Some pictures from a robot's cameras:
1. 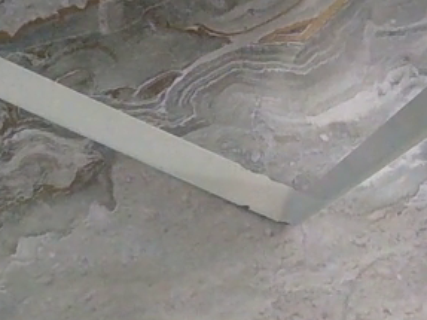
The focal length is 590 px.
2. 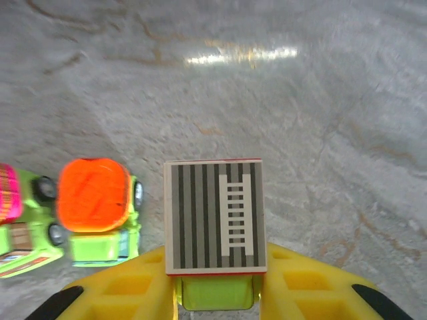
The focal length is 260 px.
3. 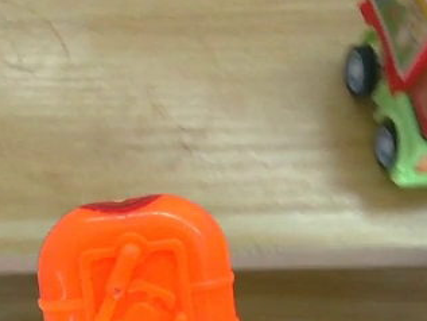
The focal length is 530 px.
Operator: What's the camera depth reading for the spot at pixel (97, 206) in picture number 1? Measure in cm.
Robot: Close to 17.5 cm.
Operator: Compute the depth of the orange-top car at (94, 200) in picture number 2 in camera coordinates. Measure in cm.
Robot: About 9.8 cm.
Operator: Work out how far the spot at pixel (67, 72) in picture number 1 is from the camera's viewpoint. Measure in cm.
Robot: Looks like 18.5 cm.
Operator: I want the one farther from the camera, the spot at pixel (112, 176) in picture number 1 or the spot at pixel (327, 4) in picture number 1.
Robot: The spot at pixel (327, 4) in picture number 1 lies farther out.
